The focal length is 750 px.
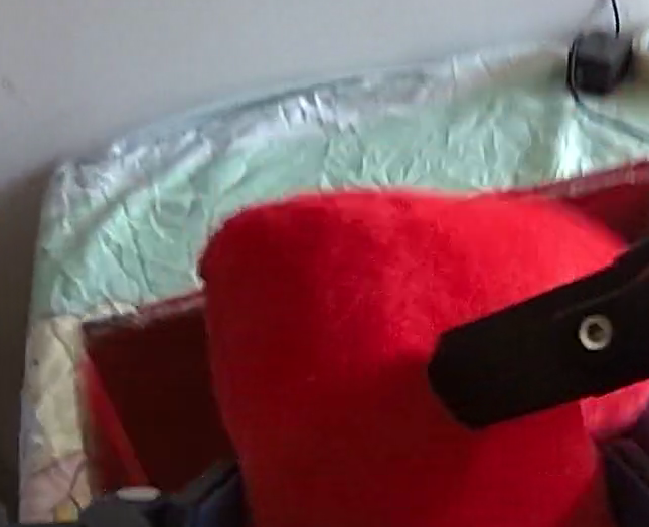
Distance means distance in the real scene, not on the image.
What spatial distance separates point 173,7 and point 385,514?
527 millimetres

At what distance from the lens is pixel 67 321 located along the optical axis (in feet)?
1.435

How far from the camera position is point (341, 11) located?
1.973 ft

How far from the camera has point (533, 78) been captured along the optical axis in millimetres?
615

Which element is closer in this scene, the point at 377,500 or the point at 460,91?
the point at 377,500

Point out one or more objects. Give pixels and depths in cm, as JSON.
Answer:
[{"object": "red plush cushion", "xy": [385, 400], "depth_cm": 12.3}, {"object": "black plug", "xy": [596, 59], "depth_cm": 58.0}, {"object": "pale green cloth", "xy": [327, 139], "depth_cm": 57.5}]

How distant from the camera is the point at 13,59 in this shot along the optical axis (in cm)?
55.2

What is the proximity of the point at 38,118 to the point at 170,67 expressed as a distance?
11.9 centimetres

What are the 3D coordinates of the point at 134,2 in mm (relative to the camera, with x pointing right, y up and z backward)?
(-155, 203, -554)

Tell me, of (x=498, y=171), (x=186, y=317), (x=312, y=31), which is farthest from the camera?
(x=312, y=31)

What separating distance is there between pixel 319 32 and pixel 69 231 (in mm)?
261

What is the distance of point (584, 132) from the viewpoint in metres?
0.550

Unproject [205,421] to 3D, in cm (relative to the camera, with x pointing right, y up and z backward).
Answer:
(-4.5, -5.8, -27.3)

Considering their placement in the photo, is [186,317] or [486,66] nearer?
[186,317]

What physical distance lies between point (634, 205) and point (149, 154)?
15.76 inches

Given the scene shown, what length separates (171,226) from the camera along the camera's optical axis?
0.506 meters

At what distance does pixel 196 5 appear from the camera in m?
0.570

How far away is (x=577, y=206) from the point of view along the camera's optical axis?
273 millimetres
